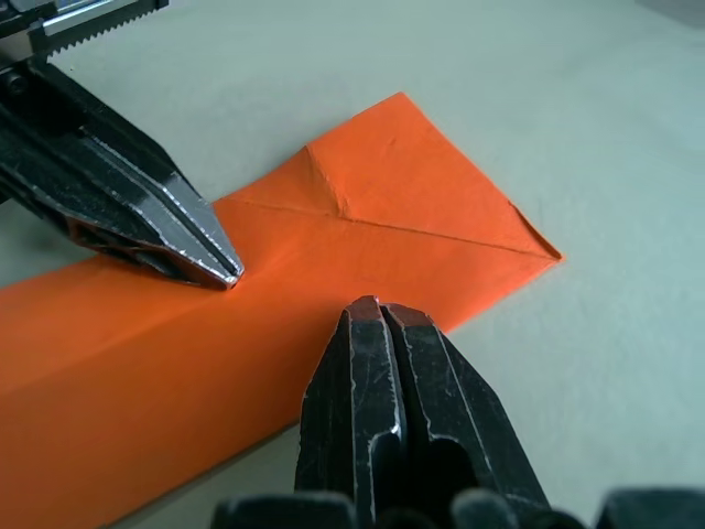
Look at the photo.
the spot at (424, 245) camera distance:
11.8 centimeters
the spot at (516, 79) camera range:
16.1 centimeters
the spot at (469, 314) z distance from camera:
10.8 centimeters
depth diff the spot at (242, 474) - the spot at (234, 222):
-3.7 centimeters
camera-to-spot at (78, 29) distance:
11.6 centimeters
